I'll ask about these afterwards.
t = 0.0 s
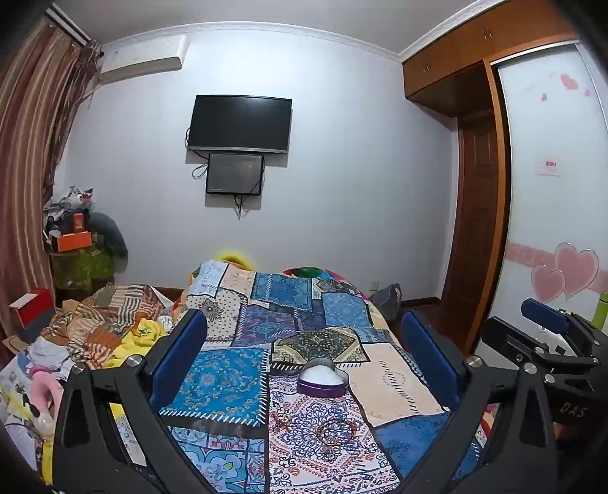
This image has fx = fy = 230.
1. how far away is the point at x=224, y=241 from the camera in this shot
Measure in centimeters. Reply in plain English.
The z-distance from the camera to the point at x=224, y=241 is 165 cm.
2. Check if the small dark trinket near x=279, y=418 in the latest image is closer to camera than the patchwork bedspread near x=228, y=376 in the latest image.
Yes
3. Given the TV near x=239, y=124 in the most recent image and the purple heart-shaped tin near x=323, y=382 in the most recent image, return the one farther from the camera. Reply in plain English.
Of the TV near x=239, y=124 in the most recent image and the purple heart-shaped tin near x=323, y=382 in the most recent image, the one with the larger depth is the TV.
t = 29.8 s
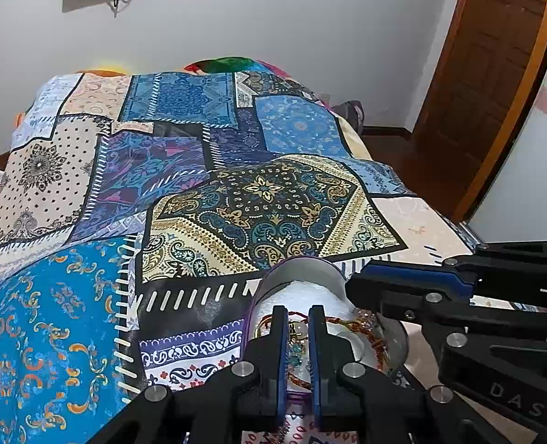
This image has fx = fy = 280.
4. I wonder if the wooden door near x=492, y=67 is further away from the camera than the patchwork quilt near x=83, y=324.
Yes
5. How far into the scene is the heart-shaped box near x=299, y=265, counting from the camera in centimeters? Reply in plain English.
The heart-shaped box near x=299, y=265 appears at a camera distance of 19 cm.
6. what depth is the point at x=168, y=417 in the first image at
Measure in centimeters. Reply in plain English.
The point at x=168, y=417 in the first image lies at roughly 27 cm from the camera.
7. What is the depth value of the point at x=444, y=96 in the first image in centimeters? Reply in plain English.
The camera is separated from the point at x=444, y=96 in the first image by 148 cm.
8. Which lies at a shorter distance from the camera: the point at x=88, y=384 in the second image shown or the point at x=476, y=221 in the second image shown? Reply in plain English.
The point at x=88, y=384 in the second image shown and the point at x=476, y=221 in the second image shown differ in depth, and the closer of them is the point at x=88, y=384 in the second image shown.
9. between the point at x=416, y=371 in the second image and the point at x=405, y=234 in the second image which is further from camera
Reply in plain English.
Seen from the camera, of the point at x=416, y=371 in the second image and the point at x=405, y=234 in the second image the further one is the point at x=405, y=234 in the second image.
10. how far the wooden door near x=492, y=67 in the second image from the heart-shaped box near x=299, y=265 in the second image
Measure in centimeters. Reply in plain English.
Measured in 3D, the distance from the wooden door near x=492, y=67 in the second image to the heart-shaped box near x=299, y=265 in the second image is 195 cm.
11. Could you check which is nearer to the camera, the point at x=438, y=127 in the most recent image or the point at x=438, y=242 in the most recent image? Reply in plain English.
Weighing the point at x=438, y=127 in the most recent image against the point at x=438, y=242 in the most recent image for camera distance, the nearer is the point at x=438, y=242 in the most recent image.
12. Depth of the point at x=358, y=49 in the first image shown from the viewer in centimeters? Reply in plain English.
The point at x=358, y=49 in the first image shown has a depth from the camera of 157 cm.
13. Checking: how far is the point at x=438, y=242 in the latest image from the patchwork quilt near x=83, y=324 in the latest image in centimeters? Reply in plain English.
The Euclidean distance from the point at x=438, y=242 in the latest image to the patchwork quilt near x=83, y=324 in the latest image measures 34 cm.
